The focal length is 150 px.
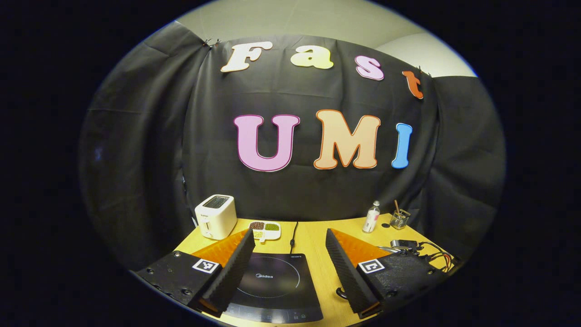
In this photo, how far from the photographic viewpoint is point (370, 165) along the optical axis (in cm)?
65.4

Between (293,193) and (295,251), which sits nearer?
(295,251)

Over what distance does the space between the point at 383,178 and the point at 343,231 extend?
39.0 cm

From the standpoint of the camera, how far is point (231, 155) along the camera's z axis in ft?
2.199

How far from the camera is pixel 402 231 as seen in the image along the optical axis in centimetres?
51.4

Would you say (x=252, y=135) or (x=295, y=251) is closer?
(x=295, y=251)

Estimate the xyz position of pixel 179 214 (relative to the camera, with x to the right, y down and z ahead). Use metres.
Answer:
(-0.680, 0.338, 0.644)

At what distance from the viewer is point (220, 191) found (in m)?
0.695

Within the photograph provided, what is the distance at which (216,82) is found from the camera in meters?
0.607

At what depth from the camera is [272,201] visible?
69.6 cm

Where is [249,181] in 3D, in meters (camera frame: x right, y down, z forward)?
(-0.199, 0.089, 0.684)

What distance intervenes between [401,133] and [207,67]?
1.250m

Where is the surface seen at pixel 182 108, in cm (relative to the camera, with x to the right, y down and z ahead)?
(-62.2, -37.4, 59.9)

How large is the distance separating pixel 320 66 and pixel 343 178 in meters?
0.661

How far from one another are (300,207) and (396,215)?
0.539 metres

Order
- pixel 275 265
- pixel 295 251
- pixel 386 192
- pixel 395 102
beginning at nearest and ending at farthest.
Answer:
pixel 275 265
pixel 295 251
pixel 395 102
pixel 386 192

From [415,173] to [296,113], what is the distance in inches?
33.71

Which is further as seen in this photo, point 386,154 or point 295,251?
point 386,154

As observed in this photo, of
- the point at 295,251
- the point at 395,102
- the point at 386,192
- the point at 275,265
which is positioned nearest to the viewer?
the point at 275,265

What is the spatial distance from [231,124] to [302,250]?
0.718 metres

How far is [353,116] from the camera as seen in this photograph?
60.3cm

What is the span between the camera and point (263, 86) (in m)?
0.596

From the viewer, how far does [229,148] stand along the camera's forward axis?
0.665 metres
